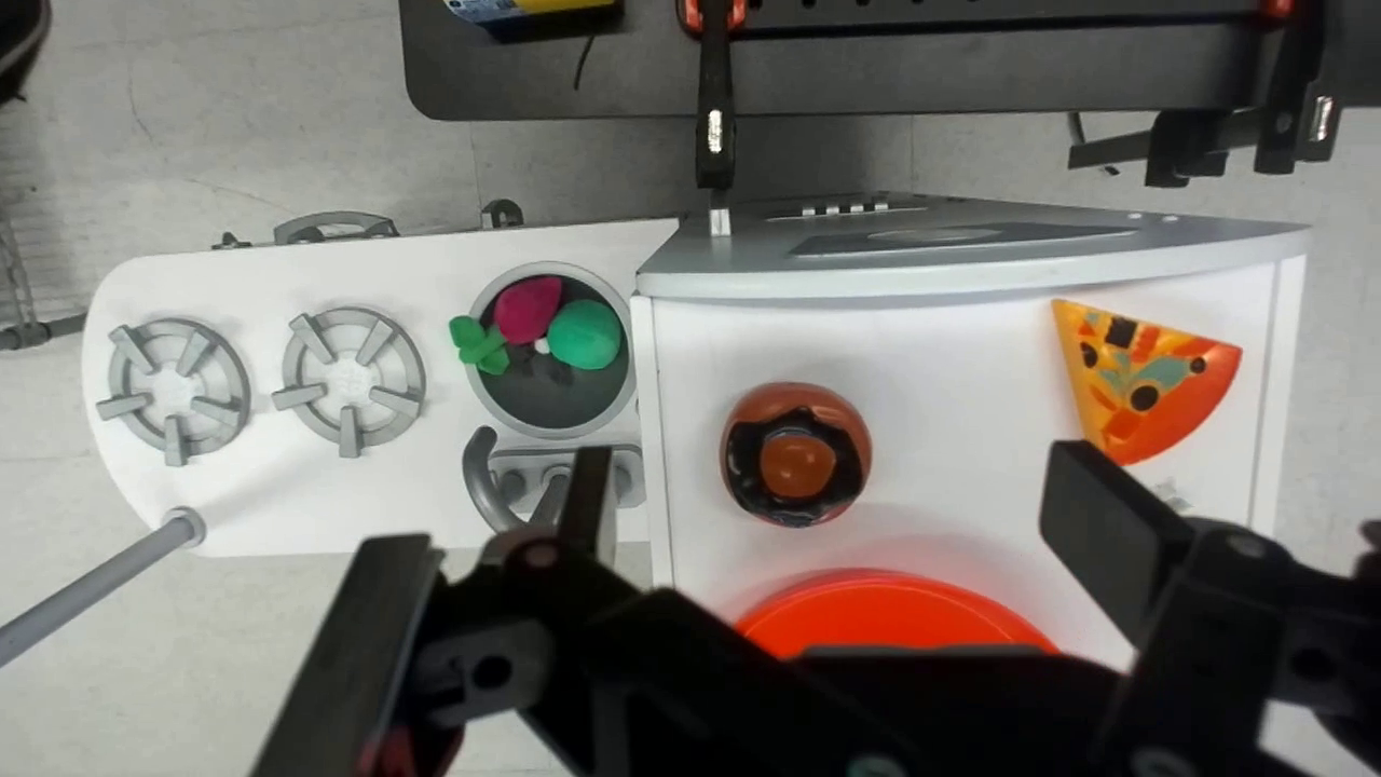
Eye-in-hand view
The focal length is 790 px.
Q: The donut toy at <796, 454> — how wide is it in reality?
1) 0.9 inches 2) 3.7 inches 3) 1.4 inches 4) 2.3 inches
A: 4
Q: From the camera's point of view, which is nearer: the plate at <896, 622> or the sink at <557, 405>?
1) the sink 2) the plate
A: 2
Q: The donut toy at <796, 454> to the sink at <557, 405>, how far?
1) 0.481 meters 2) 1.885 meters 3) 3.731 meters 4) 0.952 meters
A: 1
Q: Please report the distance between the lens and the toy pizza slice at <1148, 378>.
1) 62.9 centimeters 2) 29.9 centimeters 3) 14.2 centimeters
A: 2
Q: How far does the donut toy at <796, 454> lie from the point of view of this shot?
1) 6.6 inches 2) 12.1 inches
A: 2
